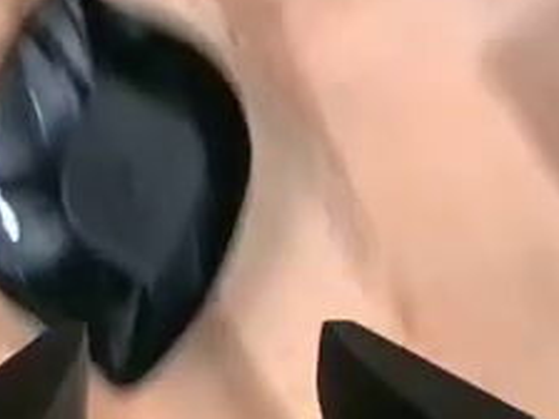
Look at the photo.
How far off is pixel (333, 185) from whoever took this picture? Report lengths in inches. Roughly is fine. 8 in
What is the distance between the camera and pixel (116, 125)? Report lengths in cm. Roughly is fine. 20 cm
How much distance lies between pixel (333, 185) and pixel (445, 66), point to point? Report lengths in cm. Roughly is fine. 4 cm
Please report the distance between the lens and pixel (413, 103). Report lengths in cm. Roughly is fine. 20 cm
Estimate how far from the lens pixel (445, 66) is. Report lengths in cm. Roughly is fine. 20 cm
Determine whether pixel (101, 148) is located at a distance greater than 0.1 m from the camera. yes
